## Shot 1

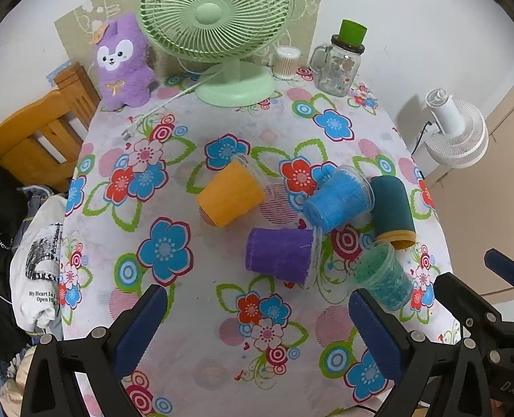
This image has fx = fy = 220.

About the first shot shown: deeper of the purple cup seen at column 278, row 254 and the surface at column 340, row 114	surface at column 340, row 114
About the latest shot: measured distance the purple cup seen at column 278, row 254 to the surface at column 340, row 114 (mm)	351
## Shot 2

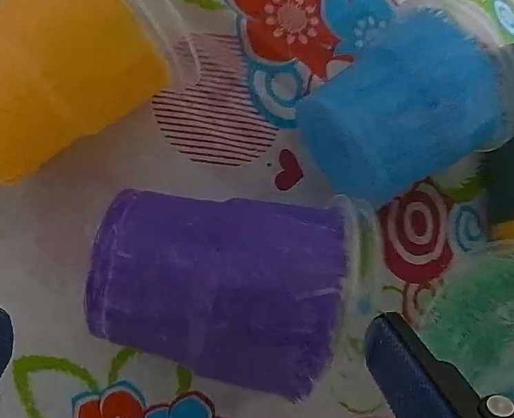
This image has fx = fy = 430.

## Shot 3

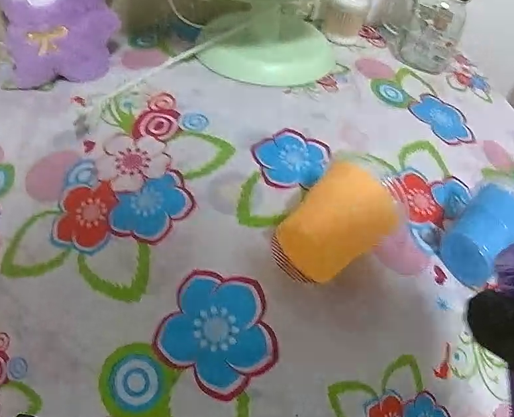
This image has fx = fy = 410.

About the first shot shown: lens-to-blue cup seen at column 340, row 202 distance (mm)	262
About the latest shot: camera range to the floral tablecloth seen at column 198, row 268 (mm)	306
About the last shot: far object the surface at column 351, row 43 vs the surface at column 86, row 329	surface at column 351, row 43
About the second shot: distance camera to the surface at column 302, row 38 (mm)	200
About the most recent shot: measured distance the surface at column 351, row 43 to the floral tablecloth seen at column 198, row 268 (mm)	420
